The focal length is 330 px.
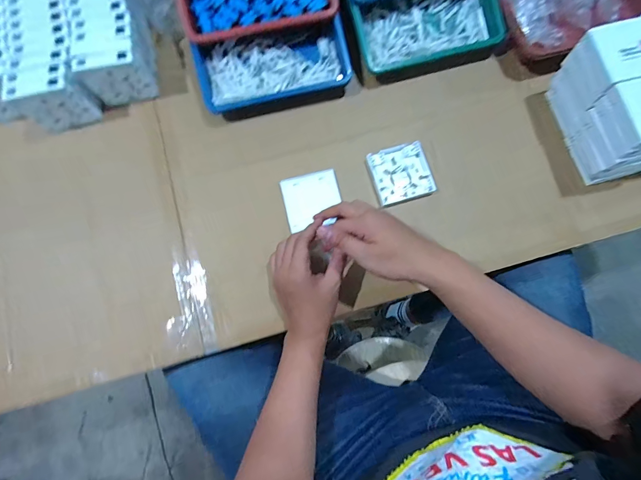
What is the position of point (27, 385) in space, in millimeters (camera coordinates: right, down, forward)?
(-426, 211, 485)

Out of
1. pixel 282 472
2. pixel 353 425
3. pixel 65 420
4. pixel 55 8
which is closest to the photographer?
pixel 282 472

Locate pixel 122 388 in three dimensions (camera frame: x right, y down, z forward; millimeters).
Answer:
(-682, 512, 1147)

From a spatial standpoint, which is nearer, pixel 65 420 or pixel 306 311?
pixel 306 311

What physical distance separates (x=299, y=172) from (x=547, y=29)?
1.590ft

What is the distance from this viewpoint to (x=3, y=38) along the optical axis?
18.90 inches

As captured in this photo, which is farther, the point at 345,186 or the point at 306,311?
the point at 345,186

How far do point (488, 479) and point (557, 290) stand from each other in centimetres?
32.8

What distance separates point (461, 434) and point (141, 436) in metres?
1.180

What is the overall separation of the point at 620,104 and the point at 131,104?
717 millimetres

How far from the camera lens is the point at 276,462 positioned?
0.354 metres

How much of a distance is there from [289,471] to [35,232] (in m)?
0.541

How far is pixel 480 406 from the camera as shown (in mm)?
403

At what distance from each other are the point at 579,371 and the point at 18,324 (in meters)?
0.729

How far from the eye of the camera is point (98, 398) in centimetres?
113.7

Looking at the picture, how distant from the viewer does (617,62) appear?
41.8 cm

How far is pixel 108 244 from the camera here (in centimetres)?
55.3

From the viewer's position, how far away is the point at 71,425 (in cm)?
112.5

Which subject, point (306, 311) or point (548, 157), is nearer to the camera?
point (306, 311)

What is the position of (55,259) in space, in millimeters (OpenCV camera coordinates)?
(-436, 32, 546)

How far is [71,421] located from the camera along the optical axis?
112.3cm

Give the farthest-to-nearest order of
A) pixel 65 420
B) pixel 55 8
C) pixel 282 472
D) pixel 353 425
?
pixel 65 420 → pixel 55 8 → pixel 353 425 → pixel 282 472

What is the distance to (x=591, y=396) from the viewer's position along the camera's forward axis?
0.328 metres
